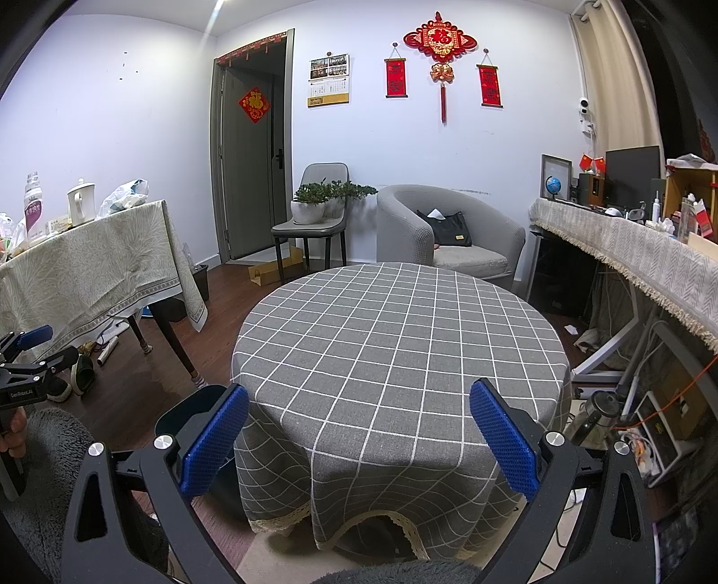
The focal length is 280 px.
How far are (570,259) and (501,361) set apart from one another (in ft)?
5.065

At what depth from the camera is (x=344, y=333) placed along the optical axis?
14.65 inches

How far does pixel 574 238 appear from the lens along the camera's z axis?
97.1 centimetres

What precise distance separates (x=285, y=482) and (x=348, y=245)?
5.987 ft

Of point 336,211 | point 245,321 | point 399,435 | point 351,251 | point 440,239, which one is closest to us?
point 399,435

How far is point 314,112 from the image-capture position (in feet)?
5.376

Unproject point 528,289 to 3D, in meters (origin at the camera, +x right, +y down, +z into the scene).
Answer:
(1.062, -0.084, 1.489)

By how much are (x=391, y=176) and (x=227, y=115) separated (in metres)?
1.750

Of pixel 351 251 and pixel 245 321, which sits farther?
pixel 351 251

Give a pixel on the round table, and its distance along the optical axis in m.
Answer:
(404,333), 0.371 m

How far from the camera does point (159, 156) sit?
1.486 m

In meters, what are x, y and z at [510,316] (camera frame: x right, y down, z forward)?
(0.250, 0.023, 0.402)

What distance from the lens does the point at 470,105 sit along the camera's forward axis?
1.340 meters

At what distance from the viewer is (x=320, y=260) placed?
6.931ft

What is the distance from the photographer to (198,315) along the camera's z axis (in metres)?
0.779

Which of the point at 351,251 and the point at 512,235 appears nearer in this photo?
the point at 512,235

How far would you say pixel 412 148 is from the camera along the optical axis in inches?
62.44

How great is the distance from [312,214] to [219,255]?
1.340 metres
